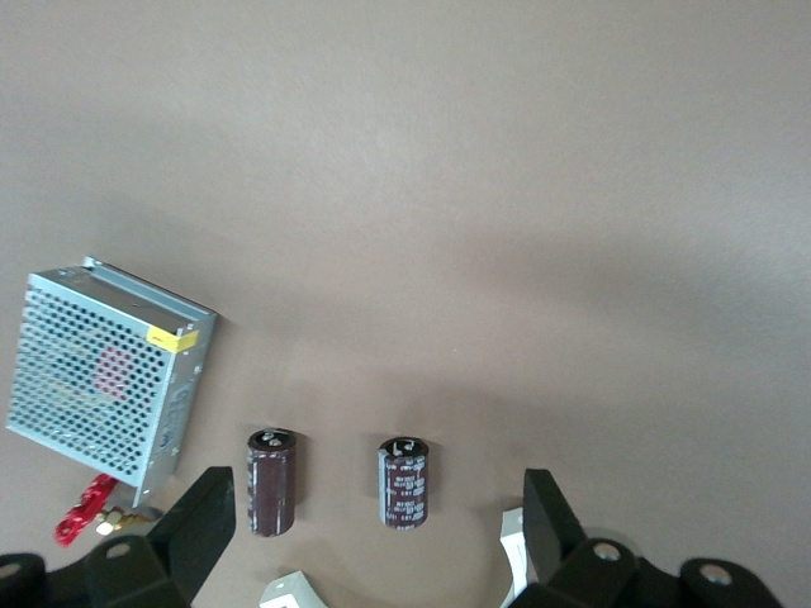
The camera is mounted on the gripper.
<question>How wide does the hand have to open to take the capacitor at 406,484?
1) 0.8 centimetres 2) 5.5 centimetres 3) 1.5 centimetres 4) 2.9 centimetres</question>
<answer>4</answer>
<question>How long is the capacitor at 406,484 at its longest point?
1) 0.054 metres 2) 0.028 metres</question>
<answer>1</answer>
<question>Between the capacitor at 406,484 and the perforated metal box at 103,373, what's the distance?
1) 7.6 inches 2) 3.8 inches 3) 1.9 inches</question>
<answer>1</answer>
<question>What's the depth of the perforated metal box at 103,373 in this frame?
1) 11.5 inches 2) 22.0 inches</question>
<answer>1</answer>
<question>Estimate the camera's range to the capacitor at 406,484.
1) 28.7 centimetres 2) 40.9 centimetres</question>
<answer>1</answer>
